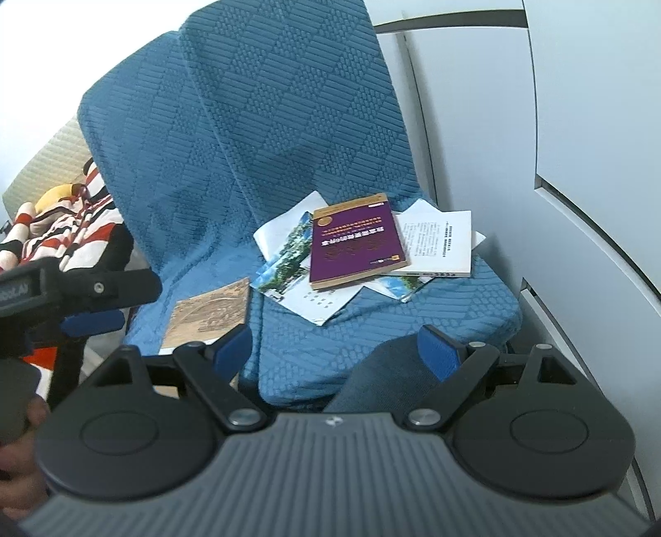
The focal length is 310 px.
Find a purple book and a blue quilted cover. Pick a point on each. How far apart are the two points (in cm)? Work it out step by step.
Purple book: pixel (356, 243), depth ≈ 49.8 cm
Blue quilted cover: pixel (255, 107), depth ≈ 49.4 cm
Difference across the image ≈ 30.4 cm
Depth difference = 49.8 - 49.4 = 0.4 cm
Total distance = sqrt(difference across the image^2 + depth difference^2) = sqrt(30.4^2 + 0.4^2) = 30.4 cm
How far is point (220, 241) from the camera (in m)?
0.666
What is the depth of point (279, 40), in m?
0.435
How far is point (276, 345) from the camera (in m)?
0.422
